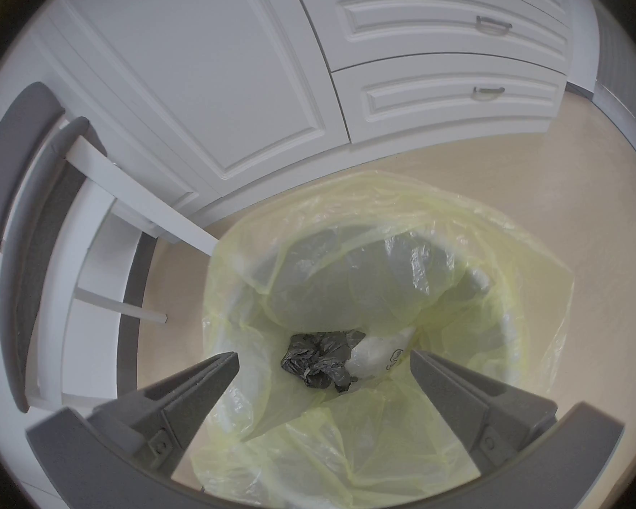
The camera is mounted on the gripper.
What depth does the camera see the surface at <179, 333> at?
Options: 0.481 m | 1.552 m | 0.864 m | 2.788 m
0.481 m
Has the surface at <189, 313> got more than 0.4 m of space between it and the camera?
Options: Yes | No
Yes
Check whether the distance from the camera to the surface at <258, 182> exceeds 0.3 m.
Options: No | Yes
Yes
Give me the range from the camera to the surface at <284, 193>.
Options: 0.139 m | 0.279 m | 1.125 m | 0.560 m
0.560 m
I'd like to know the distance between the surface at <258, 182> and the surface at <284, 193>.
Options: 0.083 m | 0.172 m | 0.040 m | 0.356 m
0.083 m
camera-to-surface at <469, 146> minus camera-to-surface at <460, 267>?
Options: 0.062 m | 0.028 m | 0.301 m | 0.137 m
0.301 m
The surface at <472, 282> is less than 0.2 m from camera, true?
Options: Yes | No
Yes
Work out how far the surface at <189, 313> is from the surface at <460, 267>.
Options: 0.408 m | 0.660 m
0.660 m
